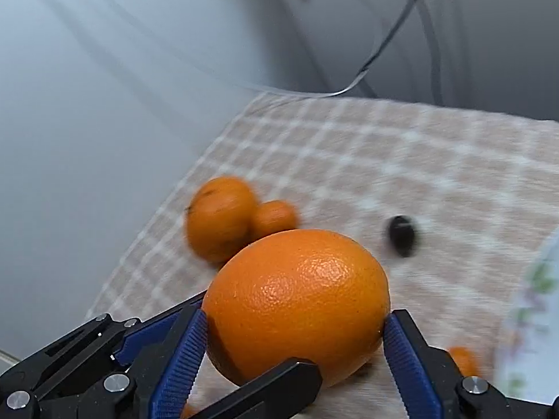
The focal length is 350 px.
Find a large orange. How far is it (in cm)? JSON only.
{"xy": [300, 293], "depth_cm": 10.7}
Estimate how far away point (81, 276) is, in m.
0.37
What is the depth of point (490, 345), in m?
0.16
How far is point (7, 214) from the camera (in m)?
0.29
